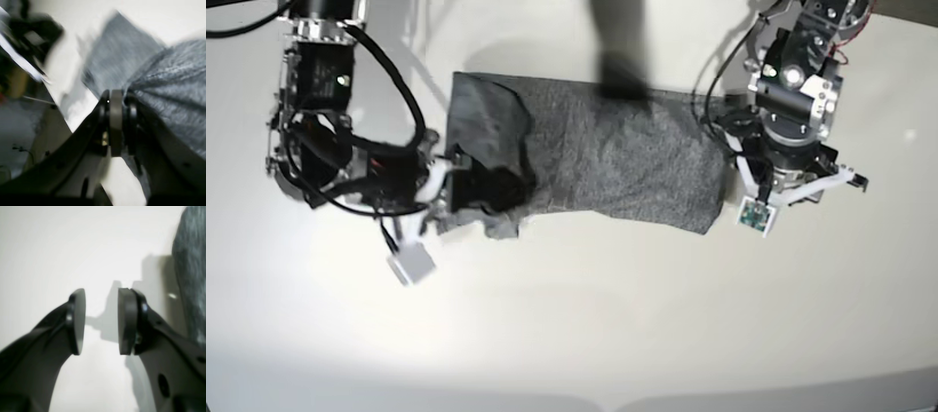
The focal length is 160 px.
distance from camera to pixel (x=96, y=115) (cm):
9
pixel (x=166, y=26) z distance from camera (cm):
22
pixel (x=64, y=10) distance from lens (cm):
44
sensor-to-pixel (x=77, y=158) distance (cm):
6
nearer the camera, pixel (x=70, y=8) or pixel (x=116, y=33):
pixel (x=116, y=33)
sensor-to-pixel (x=141, y=13) distance (cm):
25
